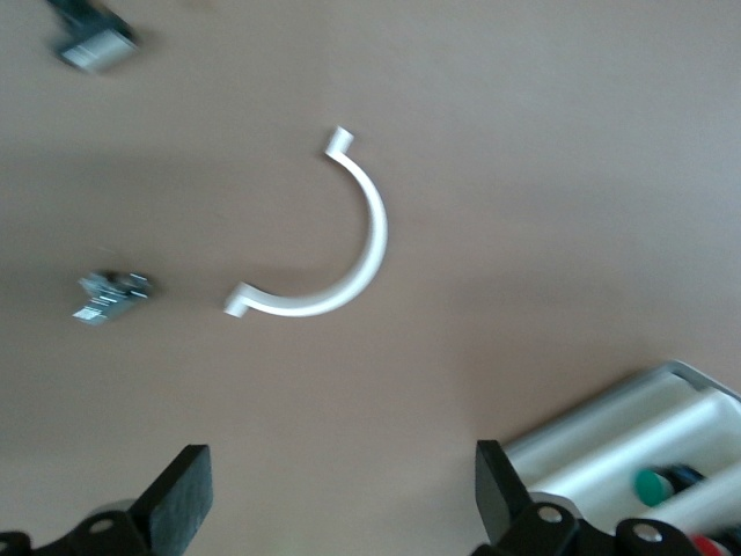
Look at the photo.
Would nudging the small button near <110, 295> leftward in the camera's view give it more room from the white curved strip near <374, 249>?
yes
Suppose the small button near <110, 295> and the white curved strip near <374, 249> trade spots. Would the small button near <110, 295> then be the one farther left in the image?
no
